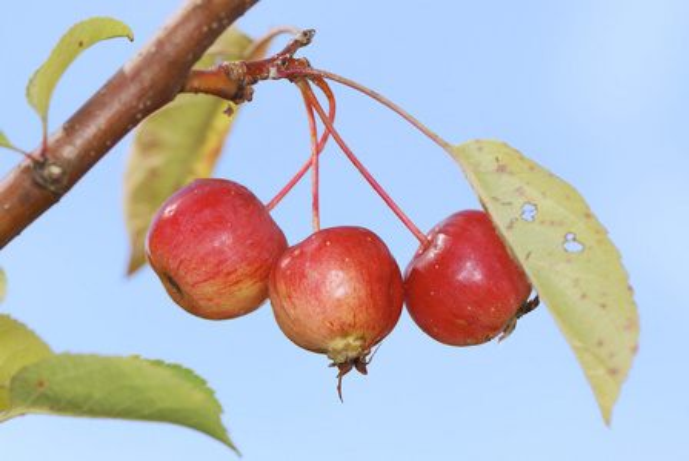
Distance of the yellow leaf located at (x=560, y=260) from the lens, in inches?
It's 8.7 in away.
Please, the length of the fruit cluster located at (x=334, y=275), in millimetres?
It comes to about 76 mm.
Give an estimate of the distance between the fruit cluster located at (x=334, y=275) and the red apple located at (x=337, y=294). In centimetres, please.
They're about 0.4 cm apart.
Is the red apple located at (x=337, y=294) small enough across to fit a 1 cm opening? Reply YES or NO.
NO
